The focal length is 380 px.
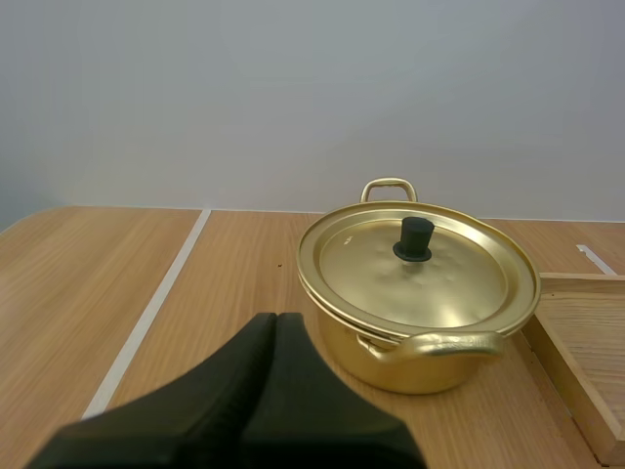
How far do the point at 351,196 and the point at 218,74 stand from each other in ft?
0.675

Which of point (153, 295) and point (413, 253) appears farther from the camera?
point (153, 295)

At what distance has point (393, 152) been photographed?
44.3cm

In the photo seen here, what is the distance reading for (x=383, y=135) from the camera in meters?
0.431

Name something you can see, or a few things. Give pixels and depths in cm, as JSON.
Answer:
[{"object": "pot", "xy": [415, 352], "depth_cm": 20.7}]

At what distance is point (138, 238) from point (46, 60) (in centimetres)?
20.9

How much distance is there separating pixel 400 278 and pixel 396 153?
23.0cm

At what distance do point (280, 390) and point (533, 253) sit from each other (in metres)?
0.427

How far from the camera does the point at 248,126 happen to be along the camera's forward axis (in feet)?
1.411

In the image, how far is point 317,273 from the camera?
260mm

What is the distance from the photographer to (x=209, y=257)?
39.8 centimetres

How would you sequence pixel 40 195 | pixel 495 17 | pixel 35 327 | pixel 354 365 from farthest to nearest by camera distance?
pixel 40 195 > pixel 495 17 > pixel 35 327 > pixel 354 365

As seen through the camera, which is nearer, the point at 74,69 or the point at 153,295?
the point at 153,295

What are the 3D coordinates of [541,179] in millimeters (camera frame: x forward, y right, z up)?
(455, 268, 66)

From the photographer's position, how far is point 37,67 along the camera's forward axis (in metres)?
0.401

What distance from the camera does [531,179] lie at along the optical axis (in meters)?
0.456

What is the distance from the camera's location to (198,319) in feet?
1.042

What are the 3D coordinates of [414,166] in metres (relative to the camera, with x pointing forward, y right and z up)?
(0.451, 0.113, 0.080)
